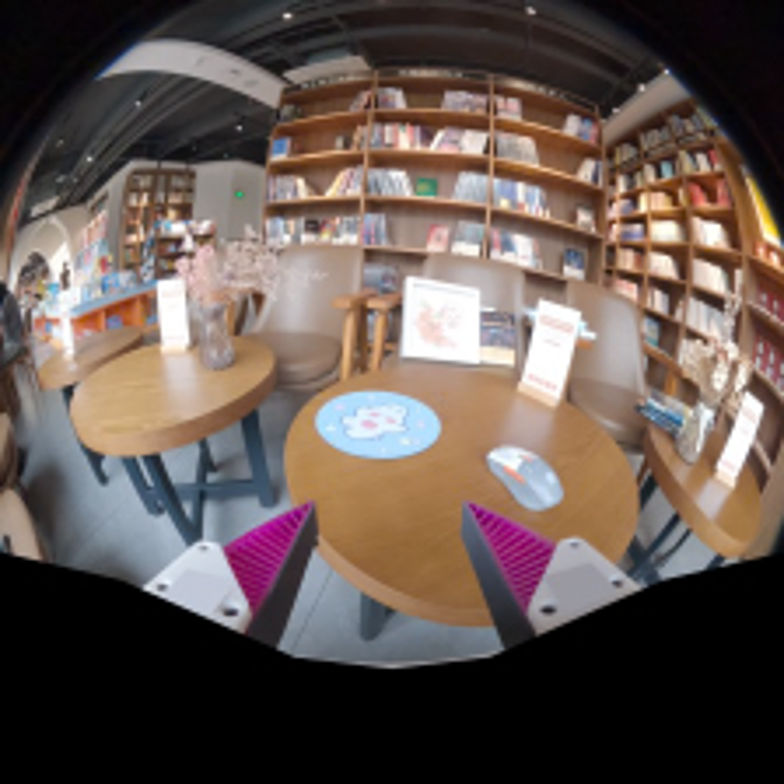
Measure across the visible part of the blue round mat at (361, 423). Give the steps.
Real span ≈ 20.3 cm
Opposite edges: (316, 423), (439, 423)
Apparent span = 439 − 316 = 123 px
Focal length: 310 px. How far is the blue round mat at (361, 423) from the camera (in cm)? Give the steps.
Distance from the camera = focal length × real span ÷ apparent span = 310 × 20.3 ÷ 123 = 51.2 cm
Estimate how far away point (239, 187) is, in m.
4.684
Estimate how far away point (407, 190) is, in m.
1.777
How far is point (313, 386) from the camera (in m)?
0.997
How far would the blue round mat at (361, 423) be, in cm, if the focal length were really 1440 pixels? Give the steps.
Distance from the camera = focal length × real span ÷ apparent span = 1440 × 20.3 ÷ 123 = 237.7 cm
